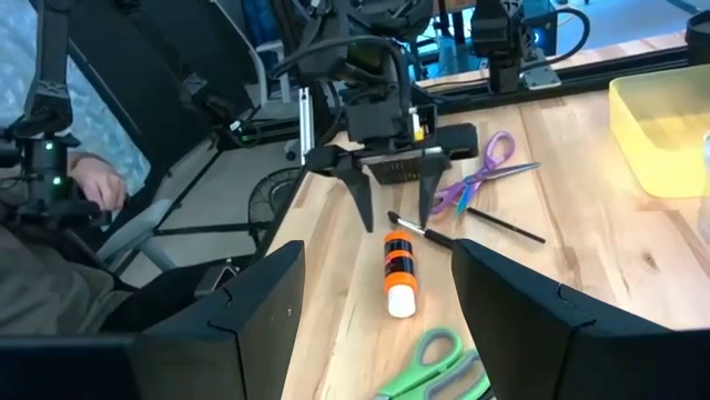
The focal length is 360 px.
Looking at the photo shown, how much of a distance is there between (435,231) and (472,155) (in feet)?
0.36

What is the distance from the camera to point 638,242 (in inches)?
14.29

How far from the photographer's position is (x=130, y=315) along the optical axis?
2.286ft

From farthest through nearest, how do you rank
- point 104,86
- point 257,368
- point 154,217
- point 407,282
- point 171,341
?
point 104,86 → point 154,217 → point 407,282 → point 257,368 → point 171,341

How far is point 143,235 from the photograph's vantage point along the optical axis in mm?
848

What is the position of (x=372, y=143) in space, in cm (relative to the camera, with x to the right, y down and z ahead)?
(1.9, -5.5, 37.7)

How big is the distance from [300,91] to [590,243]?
545mm

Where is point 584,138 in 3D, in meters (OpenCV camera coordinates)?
(0.330, -0.084, 0.514)

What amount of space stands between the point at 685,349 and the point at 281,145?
258.2cm

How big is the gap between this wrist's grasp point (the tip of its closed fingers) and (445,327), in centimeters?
27.7

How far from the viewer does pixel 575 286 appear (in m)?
0.35

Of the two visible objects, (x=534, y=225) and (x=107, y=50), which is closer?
(x=534, y=225)

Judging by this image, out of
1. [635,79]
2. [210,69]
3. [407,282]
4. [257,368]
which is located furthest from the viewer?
[210,69]

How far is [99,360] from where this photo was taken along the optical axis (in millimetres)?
36

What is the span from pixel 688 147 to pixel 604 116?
0.12m

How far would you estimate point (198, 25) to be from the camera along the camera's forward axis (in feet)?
9.85

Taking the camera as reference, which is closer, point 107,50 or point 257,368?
point 257,368

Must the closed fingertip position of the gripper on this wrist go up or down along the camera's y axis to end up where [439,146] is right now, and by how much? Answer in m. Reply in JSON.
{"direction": "up", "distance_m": 0.069}

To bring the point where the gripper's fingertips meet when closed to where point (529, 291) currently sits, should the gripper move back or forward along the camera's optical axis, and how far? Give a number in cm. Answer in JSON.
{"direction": "back", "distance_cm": 3.3}

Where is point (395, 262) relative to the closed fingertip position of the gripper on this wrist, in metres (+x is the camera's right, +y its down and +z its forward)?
(0.034, 0.052, 0.282)

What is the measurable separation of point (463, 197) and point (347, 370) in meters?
0.26

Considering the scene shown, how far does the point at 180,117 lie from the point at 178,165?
0.38m

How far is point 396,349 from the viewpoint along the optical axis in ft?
1.14

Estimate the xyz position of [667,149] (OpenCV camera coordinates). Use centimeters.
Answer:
(39.8, -6.1, 45.5)

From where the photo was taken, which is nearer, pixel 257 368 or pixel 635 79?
pixel 257 368

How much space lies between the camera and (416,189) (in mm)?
532

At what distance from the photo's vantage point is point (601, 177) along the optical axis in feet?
1.46
